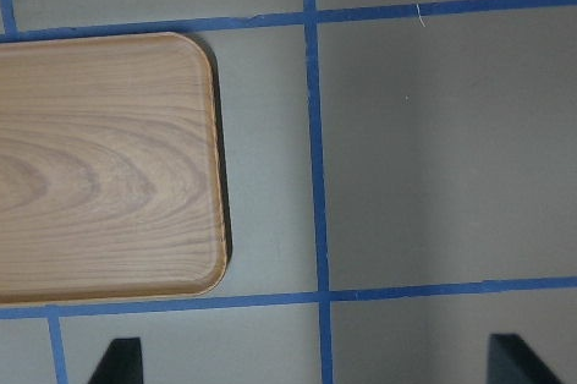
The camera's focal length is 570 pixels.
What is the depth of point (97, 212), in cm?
48.6
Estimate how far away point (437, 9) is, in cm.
45.0
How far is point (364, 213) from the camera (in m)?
0.48
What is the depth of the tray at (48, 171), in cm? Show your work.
Actual size ≈ 22.4 cm
Edges: (39, 44), (52, 300)
Apparent size = √((52 - 39)² + (300 - 44)²) = 256 px
Distance from the camera = focal length × actual size / apparent size = 570 × 22.4 / 256 = 49.9 cm
